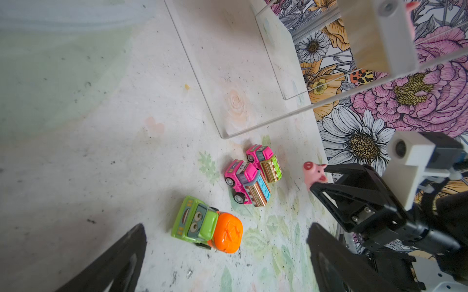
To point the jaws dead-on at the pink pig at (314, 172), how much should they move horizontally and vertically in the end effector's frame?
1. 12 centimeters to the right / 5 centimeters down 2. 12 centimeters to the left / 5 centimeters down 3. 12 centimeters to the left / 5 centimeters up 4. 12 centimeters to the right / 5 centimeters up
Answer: 1
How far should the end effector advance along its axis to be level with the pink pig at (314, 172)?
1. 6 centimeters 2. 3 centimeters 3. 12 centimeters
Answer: 3
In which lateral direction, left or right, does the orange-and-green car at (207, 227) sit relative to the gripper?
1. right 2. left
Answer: 2
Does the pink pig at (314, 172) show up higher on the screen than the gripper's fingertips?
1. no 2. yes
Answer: 2
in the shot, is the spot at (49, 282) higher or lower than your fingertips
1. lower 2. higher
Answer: 1
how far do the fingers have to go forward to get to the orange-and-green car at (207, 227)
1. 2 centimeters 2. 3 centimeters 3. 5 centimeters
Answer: 1
